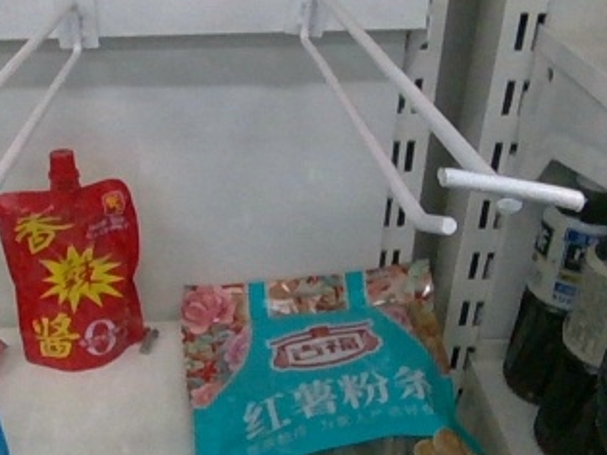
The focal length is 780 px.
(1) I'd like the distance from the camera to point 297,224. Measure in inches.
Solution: Its depth is about 24.1 inches.
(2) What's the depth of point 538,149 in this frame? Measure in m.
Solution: Somewhere near 0.560 meters.
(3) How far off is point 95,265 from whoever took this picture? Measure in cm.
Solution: 54.9 centimeters.
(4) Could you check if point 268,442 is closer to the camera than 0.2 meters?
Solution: no
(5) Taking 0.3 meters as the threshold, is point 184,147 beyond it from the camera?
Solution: yes
